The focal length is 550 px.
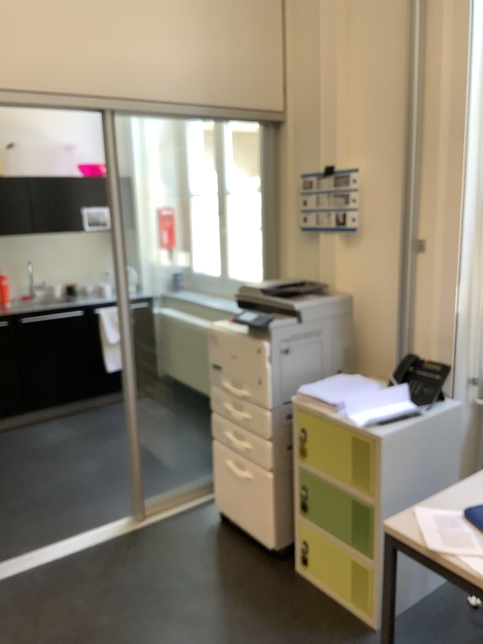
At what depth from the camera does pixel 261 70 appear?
9.36 feet

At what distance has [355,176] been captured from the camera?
2.62m

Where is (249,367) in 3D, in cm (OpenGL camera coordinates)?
(4, -24, -245)

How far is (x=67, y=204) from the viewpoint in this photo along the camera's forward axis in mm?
4371

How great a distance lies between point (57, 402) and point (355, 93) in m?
3.19

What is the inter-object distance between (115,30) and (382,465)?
2.12m

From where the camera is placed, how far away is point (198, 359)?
464cm

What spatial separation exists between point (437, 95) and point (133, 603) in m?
2.43

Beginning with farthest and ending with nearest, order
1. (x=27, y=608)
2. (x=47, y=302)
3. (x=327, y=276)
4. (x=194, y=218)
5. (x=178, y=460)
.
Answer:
(x=194, y=218) > (x=47, y=302) > (x=178, y=460) > (x=327, y=276) > (x=27, y=608)

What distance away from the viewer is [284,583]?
2359mm

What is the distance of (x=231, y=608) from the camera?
2.23 metres

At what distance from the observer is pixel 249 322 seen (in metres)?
2.45

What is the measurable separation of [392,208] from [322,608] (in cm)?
174

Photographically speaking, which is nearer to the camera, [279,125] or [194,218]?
[279,125]

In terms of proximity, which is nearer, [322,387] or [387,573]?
[387,573]

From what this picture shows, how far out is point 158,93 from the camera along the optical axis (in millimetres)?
2541

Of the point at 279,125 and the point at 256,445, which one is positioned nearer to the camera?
the point at 256,445

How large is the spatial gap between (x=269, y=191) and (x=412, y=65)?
109 cm

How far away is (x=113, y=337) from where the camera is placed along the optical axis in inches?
179

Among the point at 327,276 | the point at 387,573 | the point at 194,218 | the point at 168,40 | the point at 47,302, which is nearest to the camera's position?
the point at 387,573

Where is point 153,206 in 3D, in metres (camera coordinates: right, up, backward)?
(-0.79, 0.98, -4.92)

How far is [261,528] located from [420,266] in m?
1.41

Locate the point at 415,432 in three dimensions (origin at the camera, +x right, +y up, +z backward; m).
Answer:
(0.66, -0.45, -2.07)
